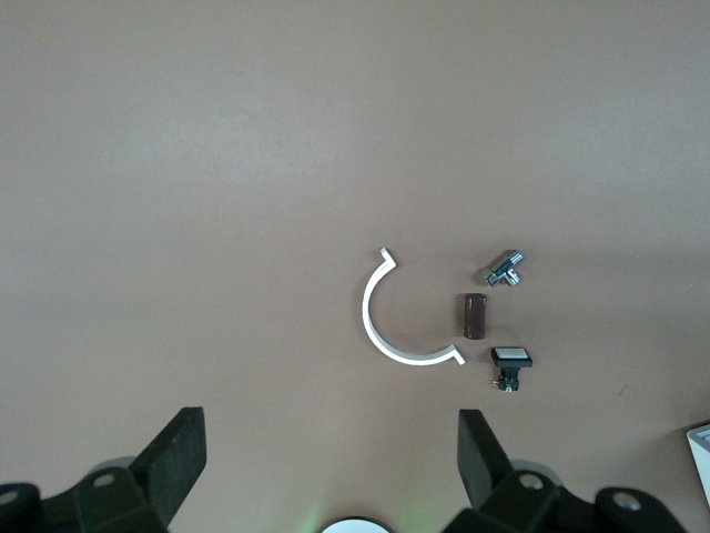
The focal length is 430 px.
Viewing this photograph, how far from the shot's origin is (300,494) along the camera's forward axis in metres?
0.695

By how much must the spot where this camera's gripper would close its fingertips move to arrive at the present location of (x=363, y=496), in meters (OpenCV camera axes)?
(0.018, 0.301, 0.524)

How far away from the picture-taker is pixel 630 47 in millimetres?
546

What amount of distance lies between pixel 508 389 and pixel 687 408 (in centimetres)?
26.7

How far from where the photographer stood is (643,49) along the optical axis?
54.6 centimetres

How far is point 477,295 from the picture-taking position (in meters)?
0.600

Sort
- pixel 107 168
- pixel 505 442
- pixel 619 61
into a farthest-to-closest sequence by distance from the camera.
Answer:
1. pixel 505 442
2. pixel 107 168
3. pixel 619 61

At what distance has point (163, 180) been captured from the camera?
0.614 m

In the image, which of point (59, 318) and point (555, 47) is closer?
point (555, 47)

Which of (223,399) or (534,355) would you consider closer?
(534,355)

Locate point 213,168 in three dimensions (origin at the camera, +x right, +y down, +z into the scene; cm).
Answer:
(-20.5, -14.6, 60.6)

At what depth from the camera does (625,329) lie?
24.13 inches

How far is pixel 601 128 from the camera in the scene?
566 millimetres

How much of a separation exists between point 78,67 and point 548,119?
64.8cm

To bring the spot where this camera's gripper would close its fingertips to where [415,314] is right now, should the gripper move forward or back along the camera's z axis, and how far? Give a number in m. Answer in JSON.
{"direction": "forward", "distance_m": 0.464}

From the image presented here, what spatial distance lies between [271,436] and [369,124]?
0.495 m

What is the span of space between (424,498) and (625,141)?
23.65 inches

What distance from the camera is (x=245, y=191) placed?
61.0cm

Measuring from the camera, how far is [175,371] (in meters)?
0.668

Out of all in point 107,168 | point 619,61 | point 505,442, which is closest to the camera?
point 619,61

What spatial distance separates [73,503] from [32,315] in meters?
0.718

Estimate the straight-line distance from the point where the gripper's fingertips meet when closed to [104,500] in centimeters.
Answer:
8.3

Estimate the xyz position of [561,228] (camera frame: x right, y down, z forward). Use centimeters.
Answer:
(28.2, -6.0, 59.3)

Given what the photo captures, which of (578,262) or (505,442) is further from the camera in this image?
(505,442)

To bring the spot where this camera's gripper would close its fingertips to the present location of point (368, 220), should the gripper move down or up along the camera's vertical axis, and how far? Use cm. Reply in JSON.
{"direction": "up", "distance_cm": 13.4}

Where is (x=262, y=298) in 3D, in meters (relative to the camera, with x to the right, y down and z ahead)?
(-0.142, 0.040, 0.637)

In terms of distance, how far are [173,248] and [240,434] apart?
1.017 ft
